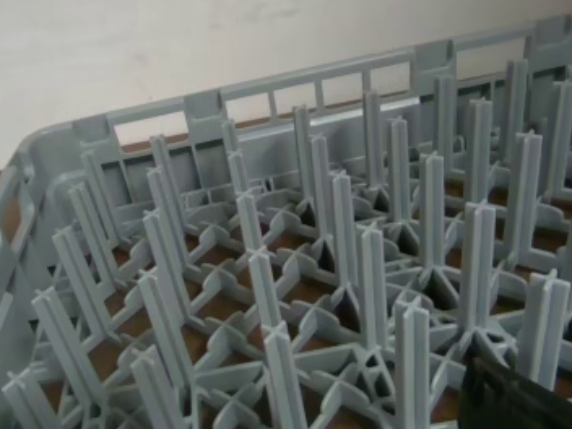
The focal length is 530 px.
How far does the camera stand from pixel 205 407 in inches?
11.02

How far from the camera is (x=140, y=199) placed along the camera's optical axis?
0.458 m

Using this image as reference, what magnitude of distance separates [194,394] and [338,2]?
17.19 inches

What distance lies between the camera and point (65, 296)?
341 mm

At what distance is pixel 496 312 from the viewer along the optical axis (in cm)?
32.5

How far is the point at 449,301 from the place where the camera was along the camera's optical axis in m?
0.322

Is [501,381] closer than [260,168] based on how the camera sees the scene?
Yes

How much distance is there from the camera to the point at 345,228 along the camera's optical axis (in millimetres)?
315

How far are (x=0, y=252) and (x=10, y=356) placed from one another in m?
0.064

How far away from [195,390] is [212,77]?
390 millimetres

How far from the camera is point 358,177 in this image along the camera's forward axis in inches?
17.76

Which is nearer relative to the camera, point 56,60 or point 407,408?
point 407,408

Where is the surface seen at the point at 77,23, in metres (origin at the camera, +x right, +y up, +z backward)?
(-0.223, 0.205, -0.529)

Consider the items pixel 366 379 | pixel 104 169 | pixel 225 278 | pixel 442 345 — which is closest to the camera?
pixel 366 379

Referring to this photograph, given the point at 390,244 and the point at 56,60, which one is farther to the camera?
the point at 56,60

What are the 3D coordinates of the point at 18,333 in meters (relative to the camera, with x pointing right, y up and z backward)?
(-0.164, -0.074, -0.306)

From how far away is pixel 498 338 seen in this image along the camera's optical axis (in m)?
0.295

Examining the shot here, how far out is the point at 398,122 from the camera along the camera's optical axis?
362mm

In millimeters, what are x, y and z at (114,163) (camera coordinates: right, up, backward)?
(-147, 44, -435)

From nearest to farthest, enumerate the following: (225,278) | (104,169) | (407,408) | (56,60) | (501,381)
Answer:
(501,381) → (407,408) → (225,278) → (104,169) → (56,60)

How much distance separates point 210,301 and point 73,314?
92 mm

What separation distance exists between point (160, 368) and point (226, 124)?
9.79 inches

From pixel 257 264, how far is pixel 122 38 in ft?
1.266
